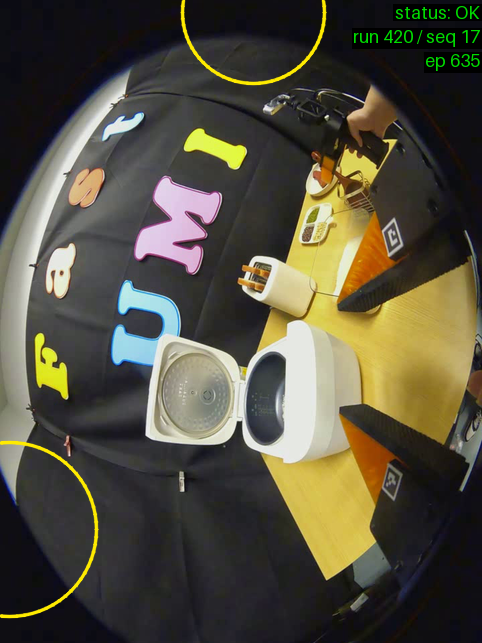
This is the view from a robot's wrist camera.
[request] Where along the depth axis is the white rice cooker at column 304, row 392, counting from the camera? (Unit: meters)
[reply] about 0.266 meters
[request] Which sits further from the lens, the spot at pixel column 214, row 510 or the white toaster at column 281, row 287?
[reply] the spot at pixel column 214, row 510
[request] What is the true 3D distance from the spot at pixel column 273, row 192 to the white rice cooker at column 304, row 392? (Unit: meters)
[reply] about 0.838 meters
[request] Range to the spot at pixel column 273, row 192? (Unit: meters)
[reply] about 0.788 meters
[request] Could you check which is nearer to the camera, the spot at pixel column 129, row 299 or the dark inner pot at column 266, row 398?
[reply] the dark inner pot at column 266, row 398
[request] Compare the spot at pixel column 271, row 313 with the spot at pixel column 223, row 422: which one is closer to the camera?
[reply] the spot at pixel column 223, row 422
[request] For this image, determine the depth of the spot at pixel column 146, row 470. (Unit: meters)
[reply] about 0.714 meters
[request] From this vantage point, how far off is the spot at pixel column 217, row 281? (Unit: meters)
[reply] about 0.785 meters
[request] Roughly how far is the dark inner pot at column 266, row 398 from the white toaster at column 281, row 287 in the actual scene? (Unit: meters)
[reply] about 0.289 meters
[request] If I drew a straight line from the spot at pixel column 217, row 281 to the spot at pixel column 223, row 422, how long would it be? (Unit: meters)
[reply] about 0.507 meters
